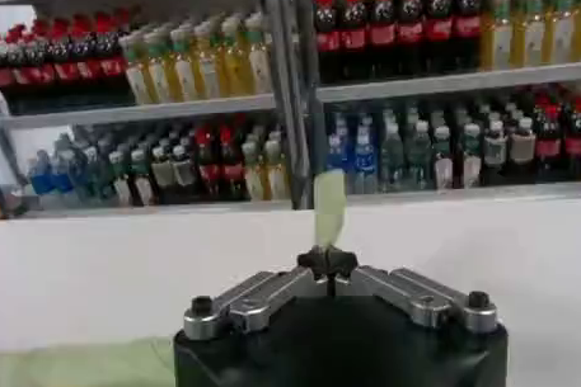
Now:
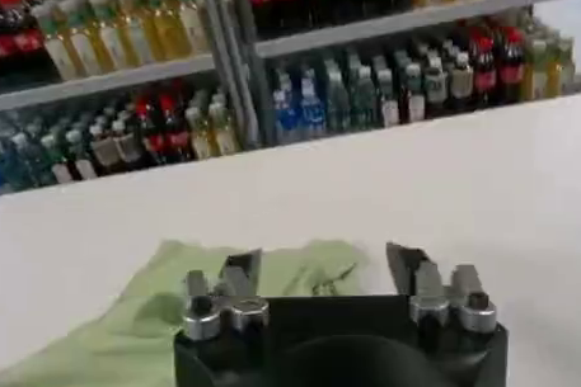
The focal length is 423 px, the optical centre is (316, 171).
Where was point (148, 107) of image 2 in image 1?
[208, 136]
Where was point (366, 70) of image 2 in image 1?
[424, 125]
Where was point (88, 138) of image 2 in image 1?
[150, 159]
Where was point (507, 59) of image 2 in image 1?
[574, 129]
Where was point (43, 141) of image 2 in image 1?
[111, 157]
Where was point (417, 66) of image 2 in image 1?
[477, 127]
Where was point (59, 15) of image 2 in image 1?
[142, 46]
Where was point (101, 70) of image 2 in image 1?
[171, 99]
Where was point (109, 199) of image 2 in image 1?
[155, 235]
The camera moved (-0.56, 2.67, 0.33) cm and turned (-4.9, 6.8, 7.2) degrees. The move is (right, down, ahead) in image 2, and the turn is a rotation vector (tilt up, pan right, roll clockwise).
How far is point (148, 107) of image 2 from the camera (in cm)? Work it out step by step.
Match in image 1: (208, 136)
Lens distortion: small
Corrected for the turn = (208, 136) rotated by (4.9, -6.8, -7.2) degrees = (145, 115)
Disparity in y = 115 - 107 = 8 px, too small to triangulate
Depth ≈ 121.4 cm
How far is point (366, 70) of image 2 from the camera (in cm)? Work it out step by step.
Match in image 1: (424, 125)
Lens distortion: small
Corrected for the turn = (424, 125) rotated by (4.9, -6.8, -7.2) degrees = (364, 79)
Disparity in y = 79 - 70 = 9 px, too small to triangulate
Depth ≈ 116.2 cm
